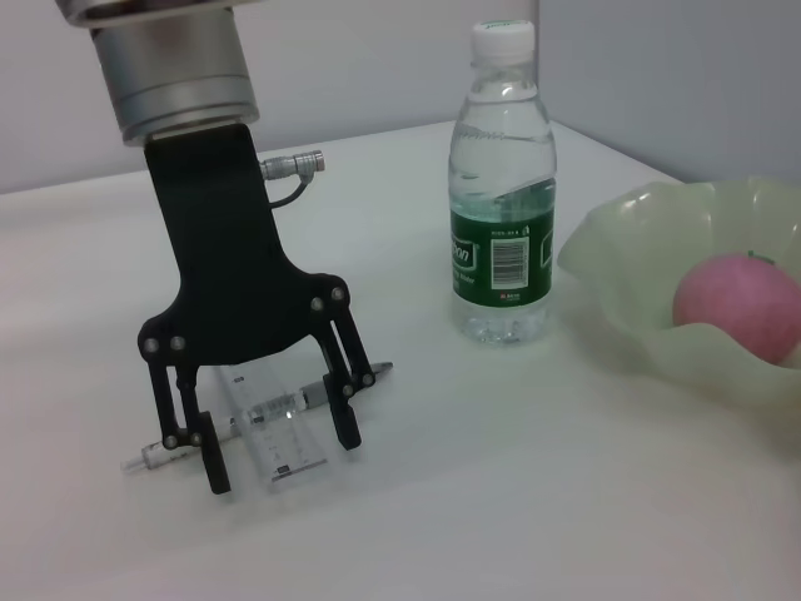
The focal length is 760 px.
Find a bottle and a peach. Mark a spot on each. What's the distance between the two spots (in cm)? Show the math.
Bottle: at (502, 188), depth: about 40.1 cm
Peach: at (739, 307), depth: about 38.3 cm
Difference across the image: about 13.2 cm
Depth difference = 40.1 - 38.3 = 1.8 cm
Straight-line distance = sqrt(difference across the image^2 + depth difference^2) = sqrt(13.2^2 + 1.8^2) = 13.3 cm
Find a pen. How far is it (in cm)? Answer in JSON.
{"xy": [282, 405], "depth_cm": 39.7}
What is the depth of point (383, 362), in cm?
44.1
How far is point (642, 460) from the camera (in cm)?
35.8
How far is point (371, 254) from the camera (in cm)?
57.0
